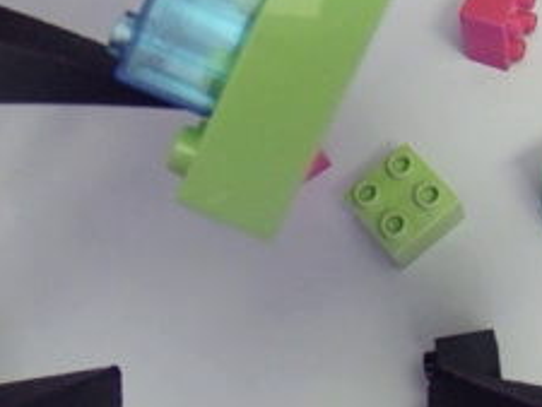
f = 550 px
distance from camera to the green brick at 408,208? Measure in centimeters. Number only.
19.0
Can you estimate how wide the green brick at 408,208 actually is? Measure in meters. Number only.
0.031
